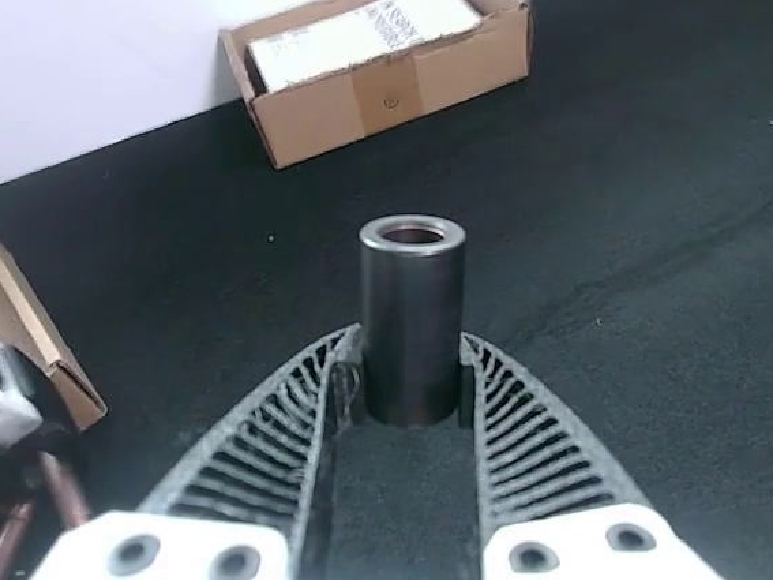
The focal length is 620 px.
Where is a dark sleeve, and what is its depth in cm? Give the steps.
Location: (412, 295)
Edge pixels: (412, 214), (412, 426)
Size in the image = 426 - 214 = 212 px
Physical size ~ 4.3 cm
Distance = focal length * physical size / size in the image = 620 * 4.3 / 212 = 12.6 cm
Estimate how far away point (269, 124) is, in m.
0.370
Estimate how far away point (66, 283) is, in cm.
35.3
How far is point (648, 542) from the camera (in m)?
0.078
